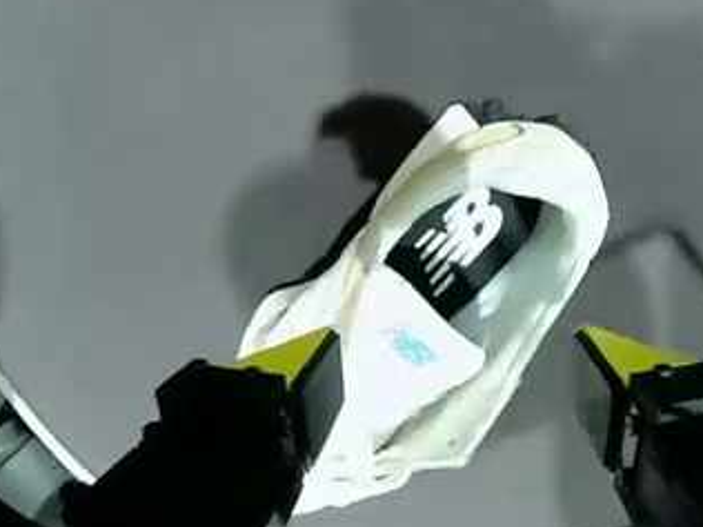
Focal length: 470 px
<question>What's the camera's distance to the spot at pixel x=532, y=394?</question>
<answer>About 29.0 cm</answer>
<question>Depth to the dark insole at x=459, y=239, please.</question>
<answer>About 22.3 cm</answer>
<question>What is the distance between the camera and the spot at pixel x=357, y=505?</question>
<answer>About 33.7 cm</answer>
<question>Is the spot at pixel x=314, y=110 out past 14 cm from the camera? Yes or no?</question>
<answer>Yes</answer>
<question>What's the camera depth reading for the spot at pixel x=624, y=12?</question>
<answer>About 21.1 cm</answer>
<question>How far is the spot at pixel x=624, y=12 away from the spot at pixel x=532, y=394?</question>
<answer>About 25.1 cm</answer>
